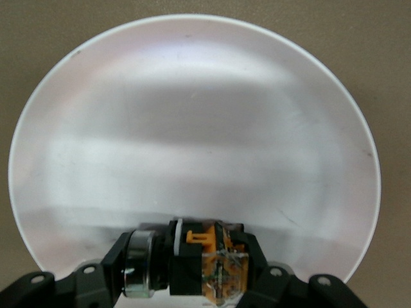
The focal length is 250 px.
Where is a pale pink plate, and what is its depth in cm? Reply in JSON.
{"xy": [192, 128], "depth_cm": 12.9}
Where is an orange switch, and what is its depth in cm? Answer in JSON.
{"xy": [215, 265], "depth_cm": 12.1}
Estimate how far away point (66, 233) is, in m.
0.149
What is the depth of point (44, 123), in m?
0.123
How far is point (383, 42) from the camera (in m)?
0.114
